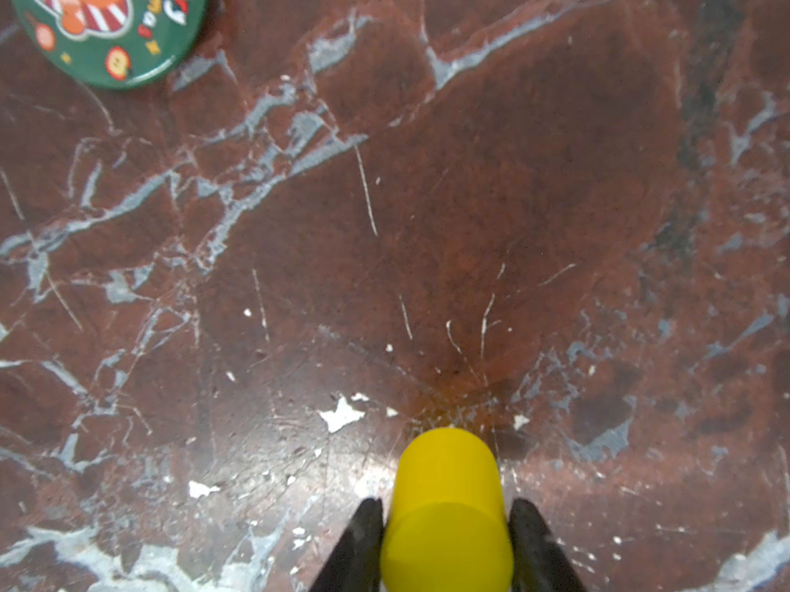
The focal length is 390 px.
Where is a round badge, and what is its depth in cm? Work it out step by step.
Pixel: (109, 2)
Edge pixels: (18, 15), (202, 15)
Size in the image = 202 - 18 = 184 px
True size ≈ 4.4 cm
Depth = focal length × true size / size in the image = 390 × 4.4 / 184 = 9.3 cm
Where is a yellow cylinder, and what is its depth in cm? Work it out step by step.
Pixel: (446, 543)
Edge pixels: (386, 526), (506, 526)
Size in the image = 506 - 386 = 120 px
True size ≈ 2.5 cm
Depth = focal length × true size / size in the image = 390 × 2.5 / 120 = 8.1 cm
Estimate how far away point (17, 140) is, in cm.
10.4
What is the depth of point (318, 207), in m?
0.105
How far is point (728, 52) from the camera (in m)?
0.096
